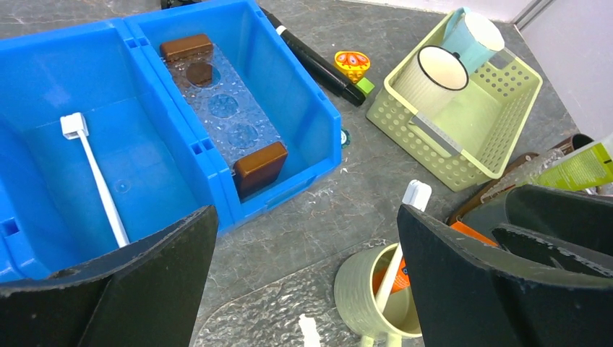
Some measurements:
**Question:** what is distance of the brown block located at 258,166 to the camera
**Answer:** 327 mm from the camera.

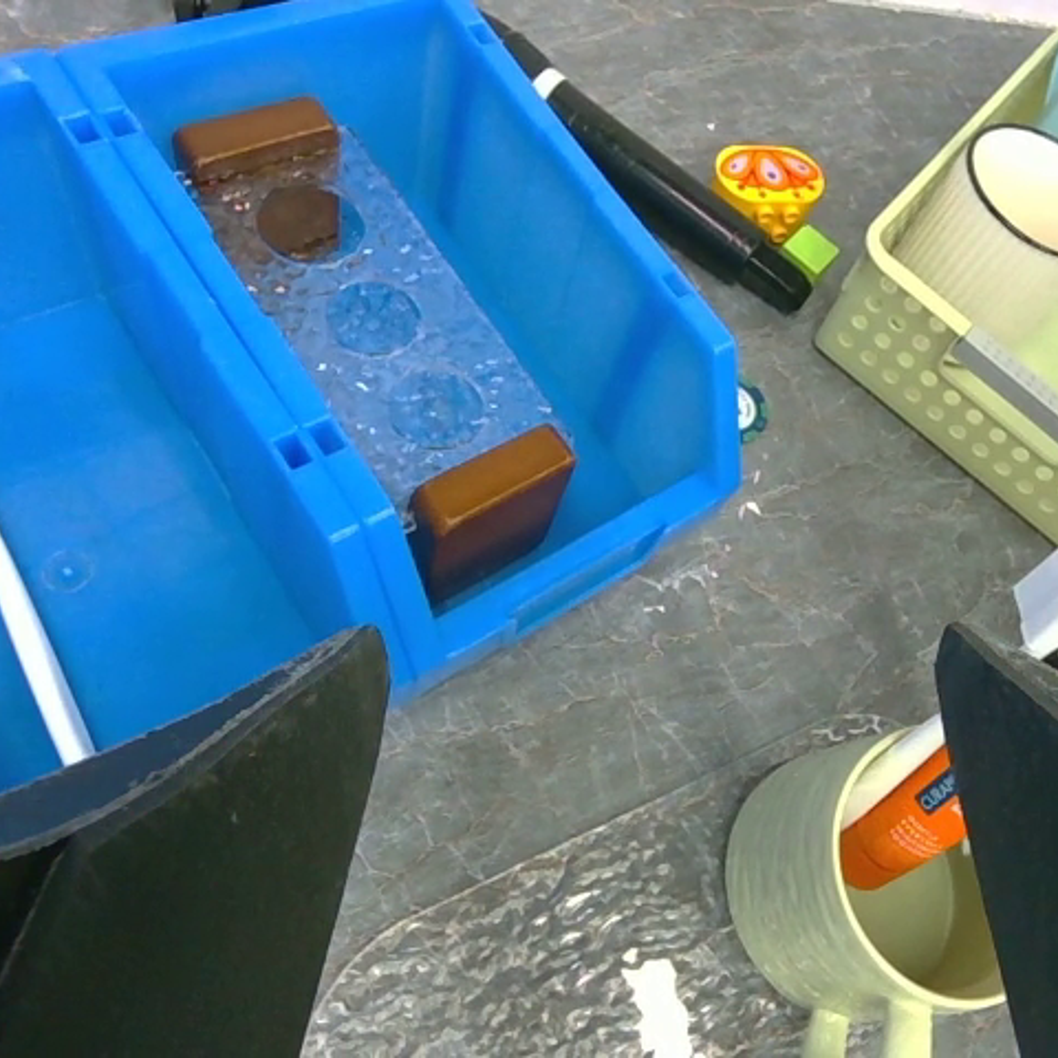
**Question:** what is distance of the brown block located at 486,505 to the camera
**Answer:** 326 mm from the camera.

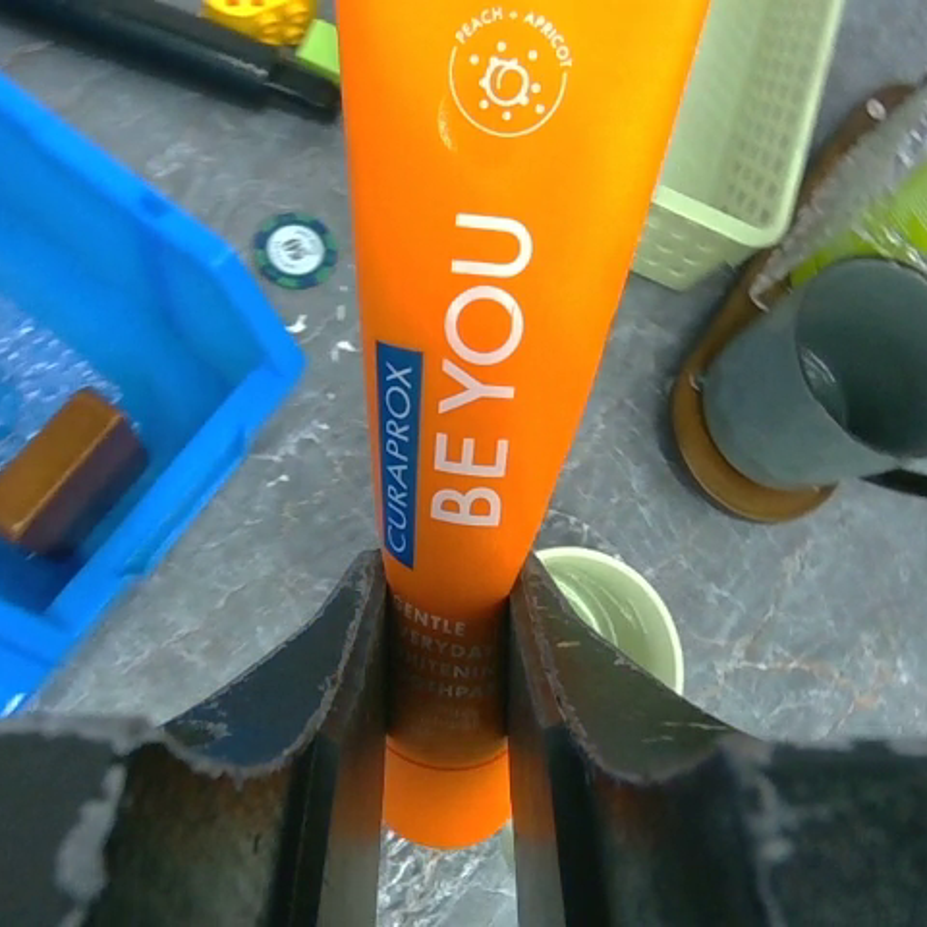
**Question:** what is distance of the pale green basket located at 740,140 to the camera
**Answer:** 467 mm from the camera.

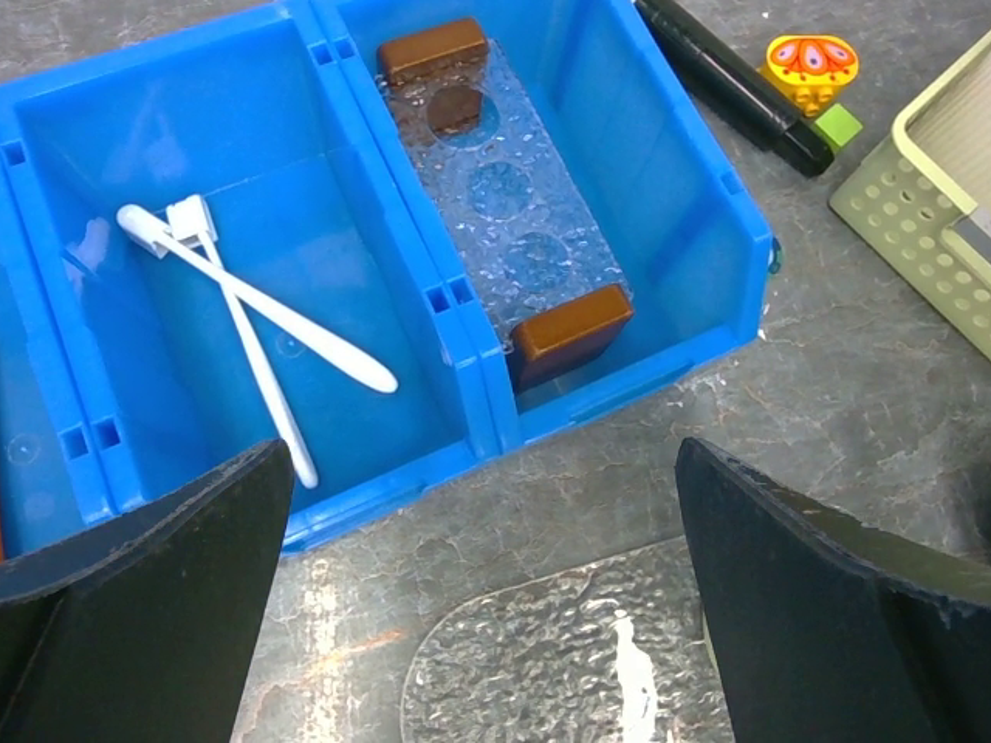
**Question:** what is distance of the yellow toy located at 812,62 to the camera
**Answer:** 437 mm from the camera.

